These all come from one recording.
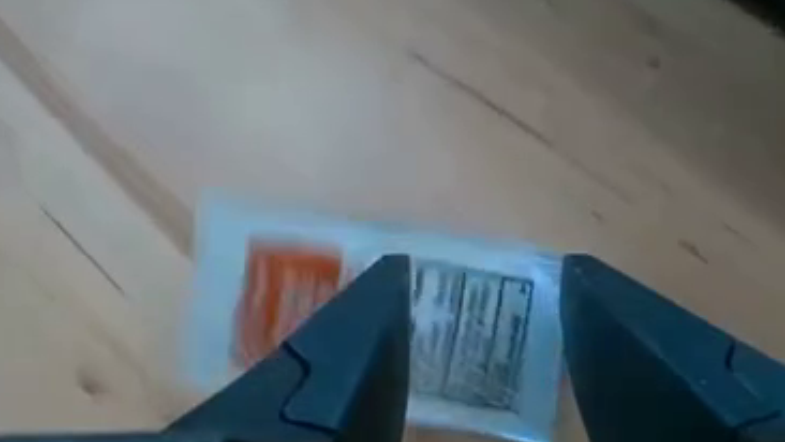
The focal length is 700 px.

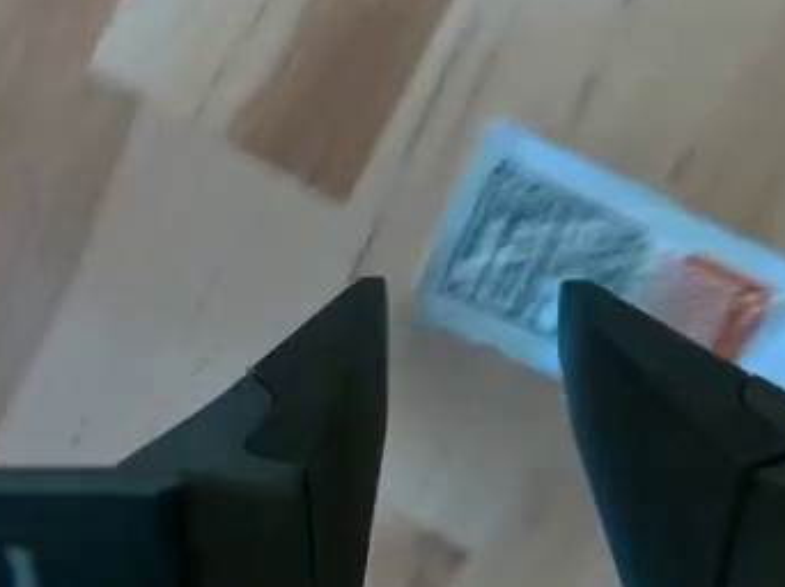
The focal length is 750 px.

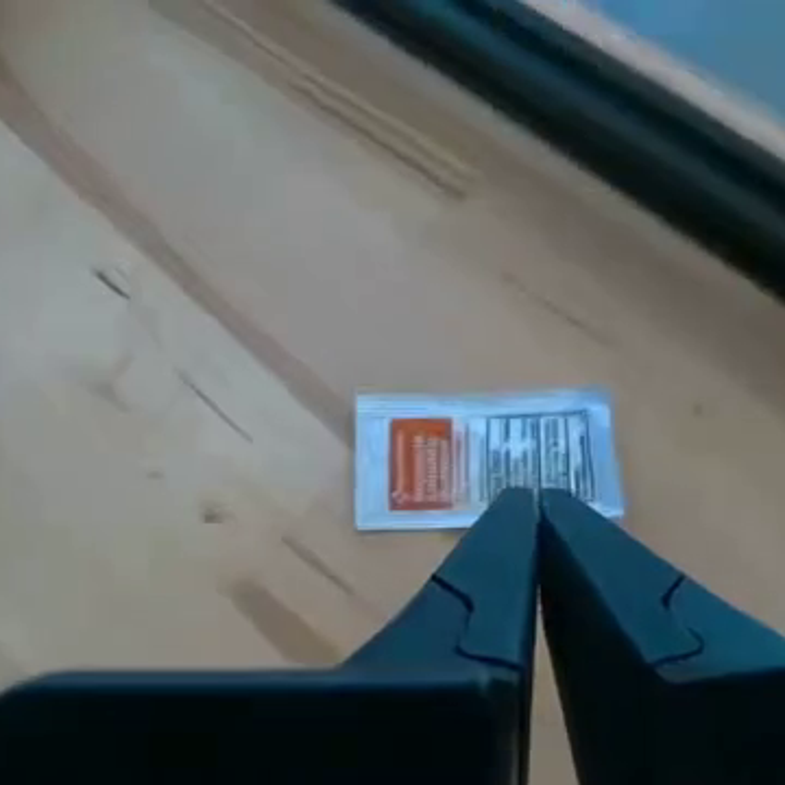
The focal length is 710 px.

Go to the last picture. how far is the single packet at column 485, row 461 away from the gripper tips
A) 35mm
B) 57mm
B) 57mm
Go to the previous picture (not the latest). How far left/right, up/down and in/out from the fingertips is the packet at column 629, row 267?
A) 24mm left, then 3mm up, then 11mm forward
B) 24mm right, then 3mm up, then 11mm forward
B) 24mm right, then 3mm up, then 11mm forward
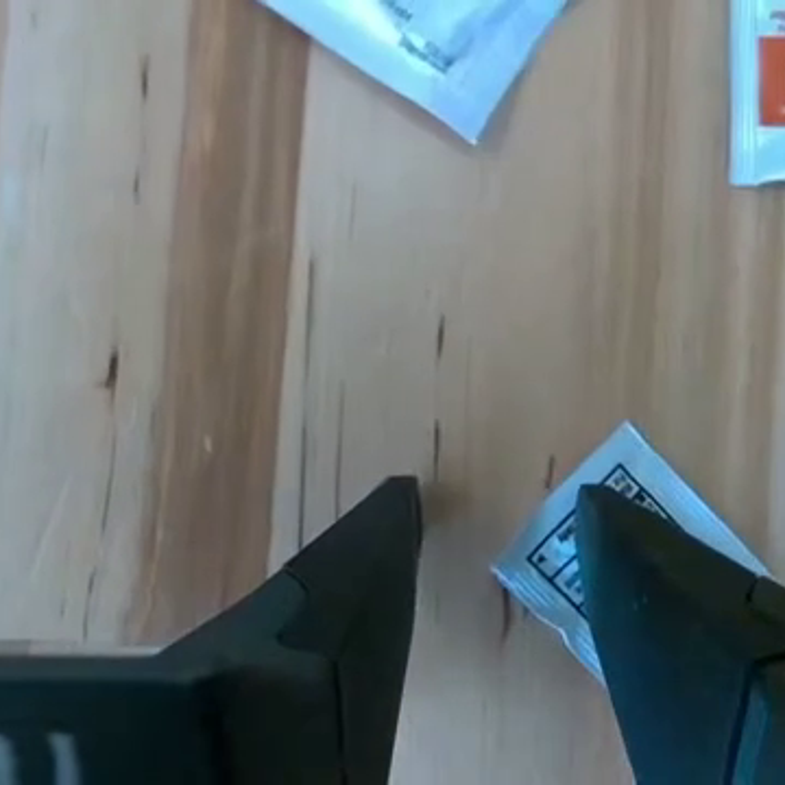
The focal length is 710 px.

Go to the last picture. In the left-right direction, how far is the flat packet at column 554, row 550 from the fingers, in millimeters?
8mm right
